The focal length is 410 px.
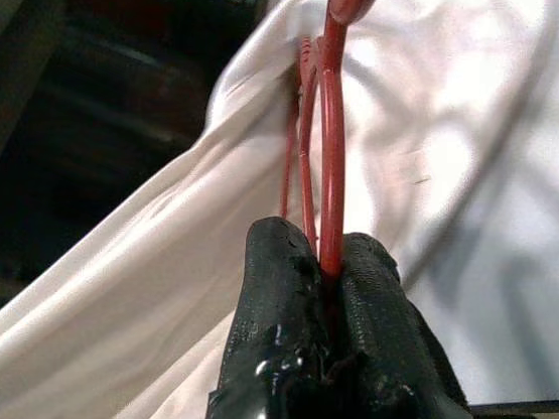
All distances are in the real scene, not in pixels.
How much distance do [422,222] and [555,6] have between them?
8.9 centimetres

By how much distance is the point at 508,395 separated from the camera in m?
0.122

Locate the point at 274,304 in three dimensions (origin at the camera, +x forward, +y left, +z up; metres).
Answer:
(0.063, 0.001, -0.015)

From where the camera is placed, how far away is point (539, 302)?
12.0 cm

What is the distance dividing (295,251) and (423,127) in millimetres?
131

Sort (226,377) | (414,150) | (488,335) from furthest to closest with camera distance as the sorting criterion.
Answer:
(414,150)
(488,335)
(226,377)

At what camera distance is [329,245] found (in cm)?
7.4

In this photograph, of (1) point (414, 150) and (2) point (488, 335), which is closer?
(2) point (488, 335)

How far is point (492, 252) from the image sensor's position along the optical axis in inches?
5.52

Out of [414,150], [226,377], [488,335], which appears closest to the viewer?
[226,377]

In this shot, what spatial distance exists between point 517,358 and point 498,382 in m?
0.010

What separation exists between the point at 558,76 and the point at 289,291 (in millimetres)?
127

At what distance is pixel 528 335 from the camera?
0.121m

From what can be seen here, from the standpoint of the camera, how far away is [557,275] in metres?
0.117

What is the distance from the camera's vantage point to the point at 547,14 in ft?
0.461

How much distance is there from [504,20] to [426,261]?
0.327 ft

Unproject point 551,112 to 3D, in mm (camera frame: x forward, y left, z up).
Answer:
(132, -90, 32)

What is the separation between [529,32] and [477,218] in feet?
0.230

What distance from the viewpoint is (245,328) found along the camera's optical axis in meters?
0.063

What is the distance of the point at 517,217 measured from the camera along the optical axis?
135mm

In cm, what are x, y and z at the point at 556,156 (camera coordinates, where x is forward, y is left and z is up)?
(12.7, -8.8, 1.7)

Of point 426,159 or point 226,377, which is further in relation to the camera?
point 426,159
